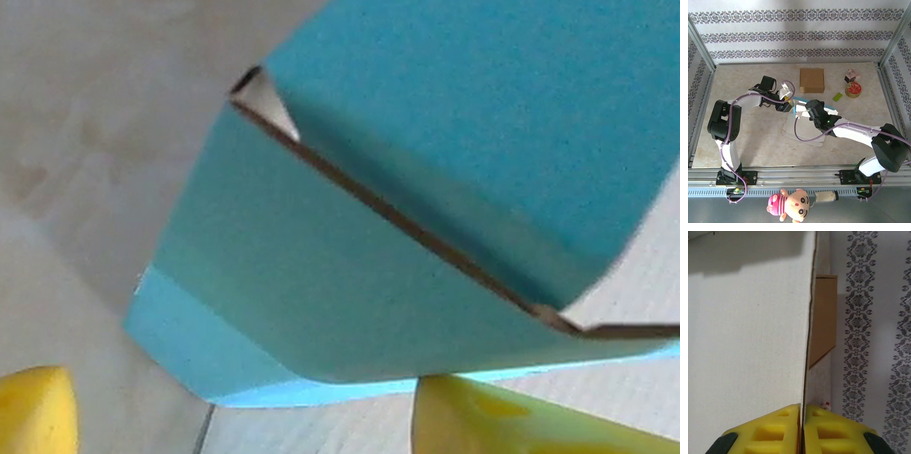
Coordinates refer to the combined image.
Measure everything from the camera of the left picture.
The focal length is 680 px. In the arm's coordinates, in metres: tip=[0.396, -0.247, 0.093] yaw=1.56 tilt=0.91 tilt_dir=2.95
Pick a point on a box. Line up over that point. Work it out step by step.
Box: at (510, 50)
Spot straight below the gripper: (177, 434)
Offset right in the picture ≈ 0.008 m
Offset up in the picture ≈ 0.021 m
Picture right, in the arm's axes = (cos(yaw), sin(yaw)) = (cos(1.56), sin(1.56)) = (0.011, 1.000)
Picture up, in the arm's axes = (-sin(yaw), cos(yaw)) = (-1.000, 0.011)
Move = offset right * picture right + offset up * picture up = 0.008 * (0.011, 1.000) + 0.021 * (-1.000, 0.011) = (-0.021, 0.008) m
Target = tip + move = (0.396, -0.247) + (-0.021, 0.008) = (0.375, -0.239) m
Distance to move = sqrt((-0.021)^2 + 0.008^2) = 0.022 m
Lined up before moving (within 0.02 m)? 0.022 >= 0.02, so no
